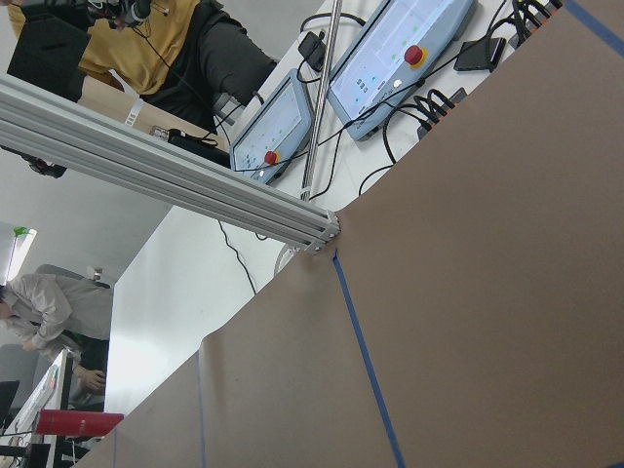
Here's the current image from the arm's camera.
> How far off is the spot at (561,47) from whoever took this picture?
Around 46.5 centimetres.
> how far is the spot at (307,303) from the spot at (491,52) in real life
It comes to 45.4 centimetres.
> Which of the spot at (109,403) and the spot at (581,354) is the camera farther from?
The spot at (109,403) is more distant.
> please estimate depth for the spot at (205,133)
Looks like 129.5 centimetres.
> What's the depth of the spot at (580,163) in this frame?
Its depth is about 41.7 centimetres.
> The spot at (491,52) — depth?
The spot at (491,52) sits about 65.5 centimetres away.
